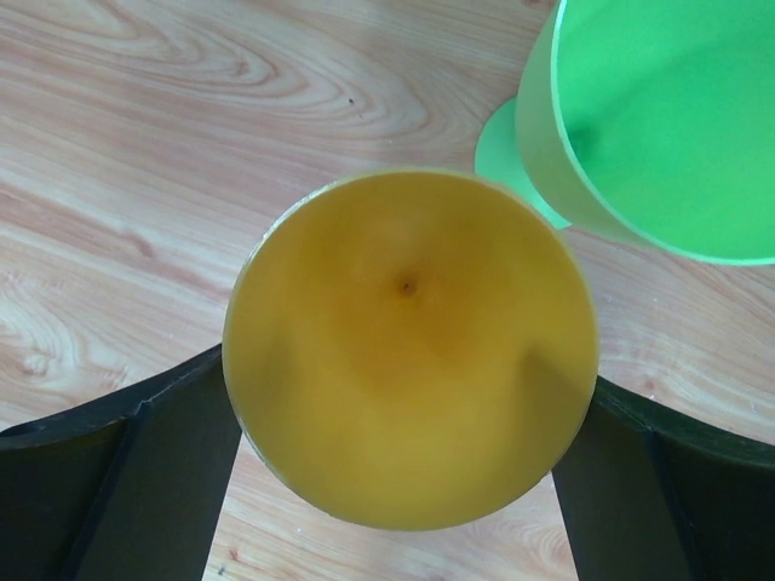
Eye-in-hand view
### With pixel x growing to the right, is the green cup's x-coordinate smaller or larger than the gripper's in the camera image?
larger

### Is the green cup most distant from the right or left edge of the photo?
left

